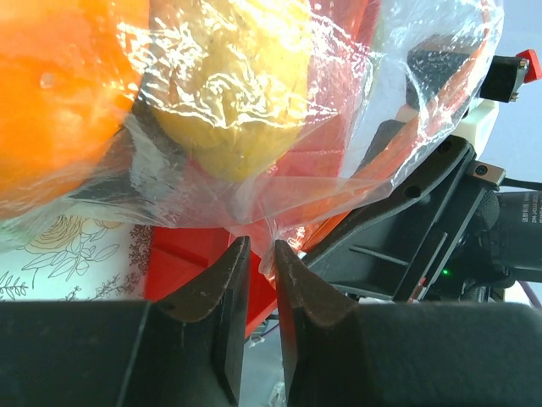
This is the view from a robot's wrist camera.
[request] Of the surface at (480,231) and the surface at (456,362), which one is farther from the camera?
[reply] surface at (480,231)
[request] In this picture, how far from the camera is the surface at (280,362) (inches)? Just the number.
[reply] 31.6
[request] Ranking the surface at (179,292) and the surface at (433,265) by distance from the camera, which comes out farther?
[reply] surface at (433,265)
[request] Is the surface at (450,103) at less than 14 in from the camera? Yes or no?
[reply] Yes
[request] What's the range from the camera to the surface at (216,105) (inches)? Just the number.
[reply] 3.8
[request] What distance separates the surface at (450,103) from the surface at (280,362) (inches)? Just the number.
[reply] 30.7
